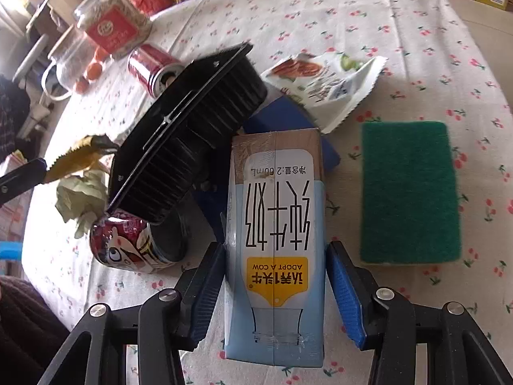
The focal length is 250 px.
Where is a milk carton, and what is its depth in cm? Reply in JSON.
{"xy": [275, 243], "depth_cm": 10.6}
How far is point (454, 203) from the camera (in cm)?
11.0
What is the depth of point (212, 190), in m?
0.170
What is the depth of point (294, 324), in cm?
9.5
